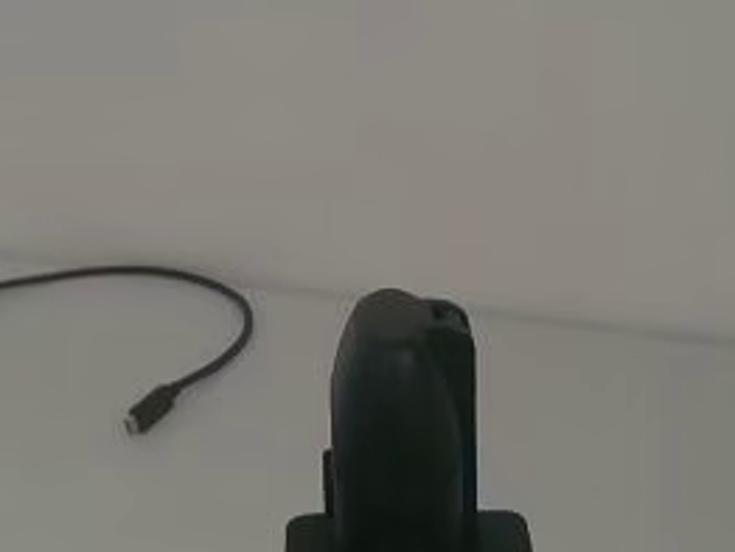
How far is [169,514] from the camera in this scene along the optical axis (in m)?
0.515

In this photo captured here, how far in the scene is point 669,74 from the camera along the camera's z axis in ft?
1.994

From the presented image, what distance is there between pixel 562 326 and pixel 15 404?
0.323 meters

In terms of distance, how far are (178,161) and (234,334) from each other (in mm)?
123

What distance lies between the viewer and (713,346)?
2.169 ft

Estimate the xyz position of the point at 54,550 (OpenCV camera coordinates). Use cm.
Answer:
(-14.1, 12.5, 49.1)

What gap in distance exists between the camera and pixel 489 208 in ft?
2.199

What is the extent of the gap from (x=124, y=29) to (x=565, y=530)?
1.283 ft

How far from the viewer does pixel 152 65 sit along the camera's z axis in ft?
2.216

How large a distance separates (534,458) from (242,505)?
0.149 meters

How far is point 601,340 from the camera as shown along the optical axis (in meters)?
0.660

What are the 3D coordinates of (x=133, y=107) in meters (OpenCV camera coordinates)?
(-0.146, -0.104, 0.692)

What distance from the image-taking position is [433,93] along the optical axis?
25.37 inches

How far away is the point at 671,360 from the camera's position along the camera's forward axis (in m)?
0.643

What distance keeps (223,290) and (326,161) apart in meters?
0.108

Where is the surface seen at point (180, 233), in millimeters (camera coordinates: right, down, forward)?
(-123, -27, 729)

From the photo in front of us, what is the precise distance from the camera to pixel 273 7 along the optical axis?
0.641 metres

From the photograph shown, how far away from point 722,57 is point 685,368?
0.576ft
